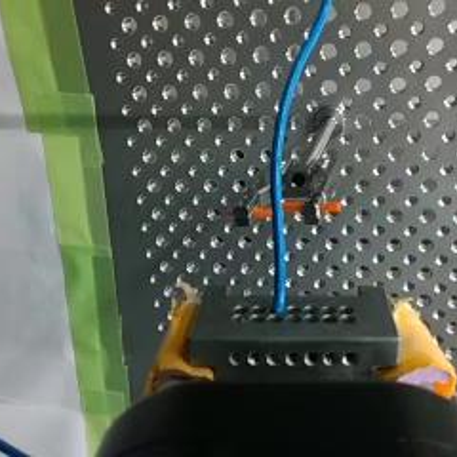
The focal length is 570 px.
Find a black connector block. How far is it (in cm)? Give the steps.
Location: (298, 351)
Edges: (189, 333), (395, 333)
Size in the image = 395 - 189 = 206 px
Actual size ≈ 4.0 cm
Depth = focal length * actual size / size in the image = 570 * 4.0 / 206 = 11.1 cm
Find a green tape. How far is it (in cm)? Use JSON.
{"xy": [63, 96], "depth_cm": 37.3}
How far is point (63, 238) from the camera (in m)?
0.416
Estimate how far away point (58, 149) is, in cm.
38.9
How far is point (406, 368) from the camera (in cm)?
11.1
